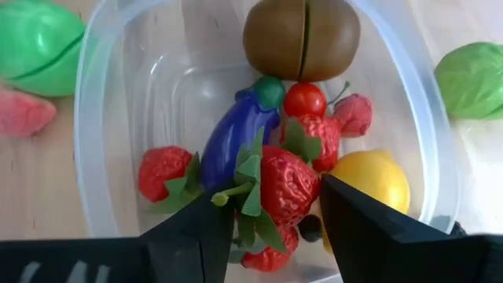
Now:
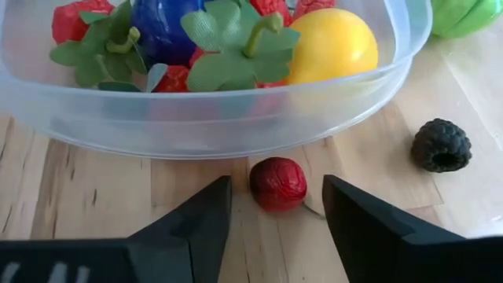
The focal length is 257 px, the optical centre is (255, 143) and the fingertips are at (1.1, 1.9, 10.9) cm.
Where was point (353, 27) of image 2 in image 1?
[391, 178]
